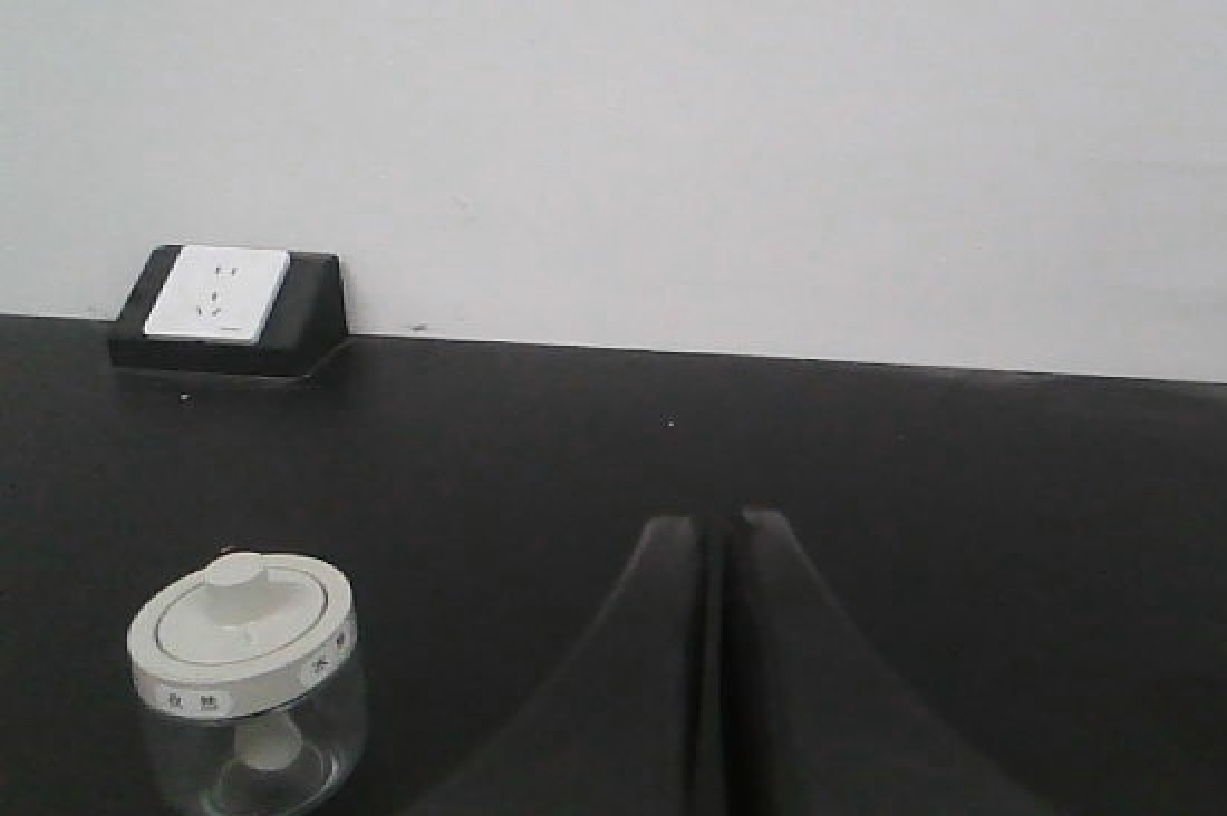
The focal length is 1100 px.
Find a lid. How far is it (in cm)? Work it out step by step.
Pixel: (246, 634)
Edge pixels: (228, 553), (256, 711)
Size in the image = sqrt((256 - 228)**2 + (711 - 553)**2) = 160 px
Physical size ~ 6.2 cm
Depth = focal length * physical size / size in the image = 1100 * 6.2 / 160 = 42.6 cm
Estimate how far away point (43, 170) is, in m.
0.869
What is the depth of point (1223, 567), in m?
0.615
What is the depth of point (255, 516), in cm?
64.1
